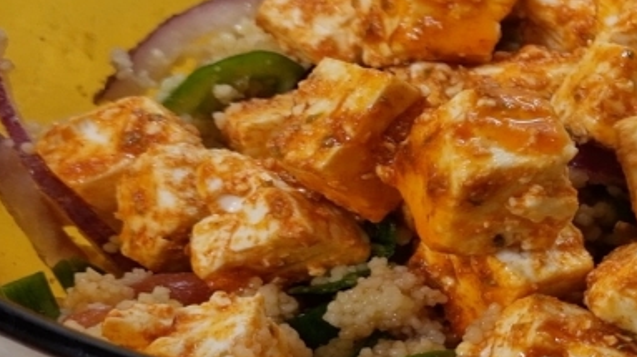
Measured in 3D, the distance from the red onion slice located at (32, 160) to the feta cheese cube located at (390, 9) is 55 mm.
